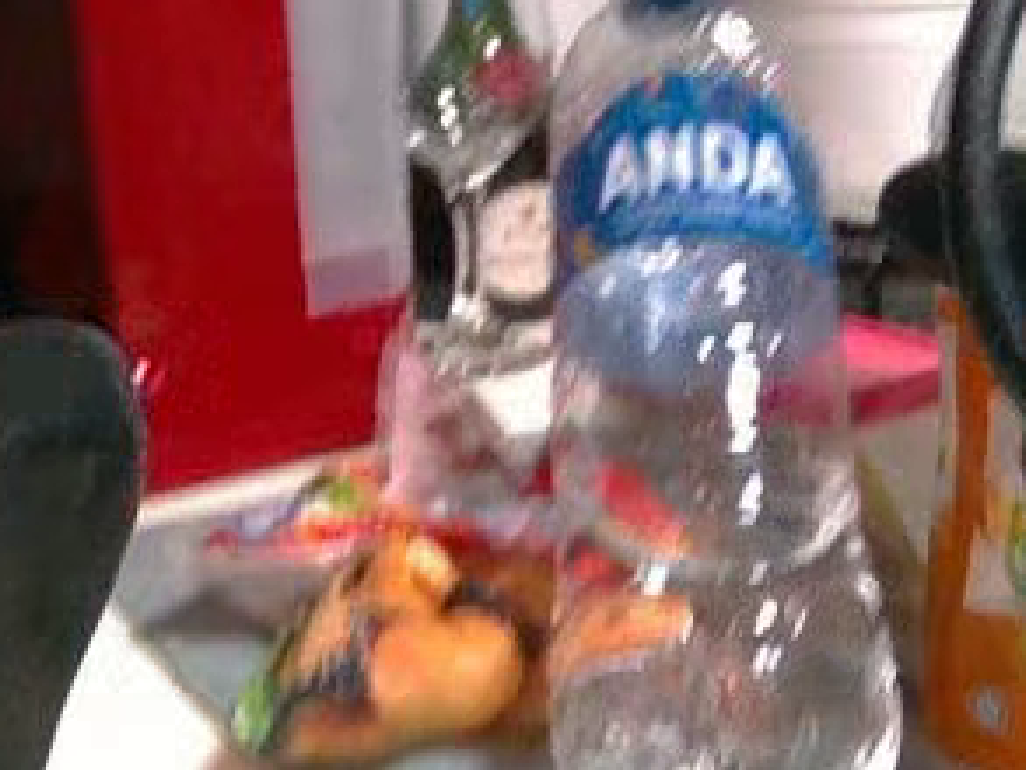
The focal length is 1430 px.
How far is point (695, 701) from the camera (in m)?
0.232
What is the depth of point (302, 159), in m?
0.479
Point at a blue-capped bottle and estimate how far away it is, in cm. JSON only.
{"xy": [723, 680], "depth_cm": 23.4}
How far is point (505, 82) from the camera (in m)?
0.643
